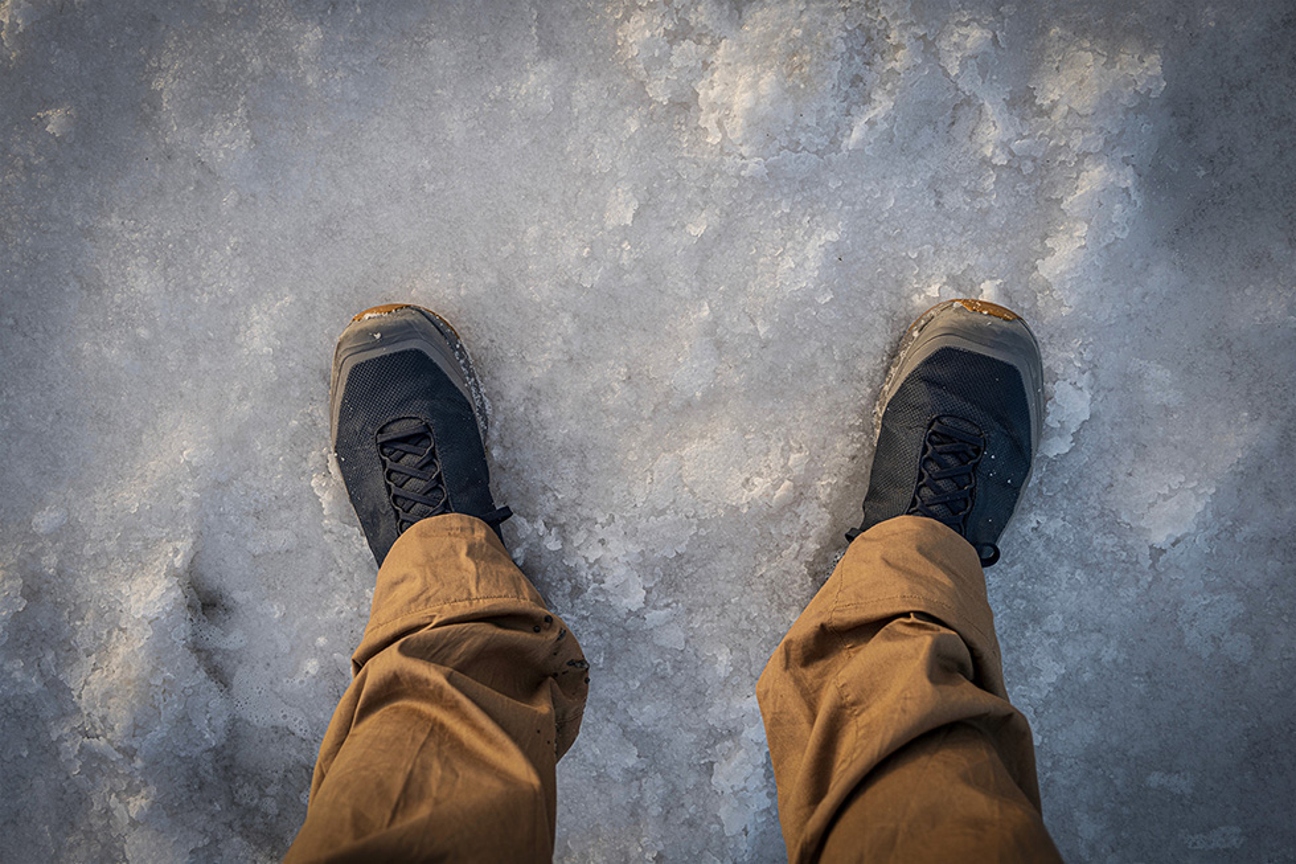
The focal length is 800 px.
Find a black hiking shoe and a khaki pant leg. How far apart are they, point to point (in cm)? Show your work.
Black hiking shoe: at (958, 422), depth: about 56.4 cm
Khaki pant leg: at (448, 711), depth: about 41.6 cm
Offset in the image plane: about 35.7 cm
Depth offset = 56.4 - 41.6 = 14.8 cm
Distance = sqrt(offset in the image plane^2 + depth offset^2) = sqrt(35.7^2 + 14.8^2) = 38.6 cm
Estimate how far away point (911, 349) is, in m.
0.564
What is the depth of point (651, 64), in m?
0.565
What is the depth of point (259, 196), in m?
0.583
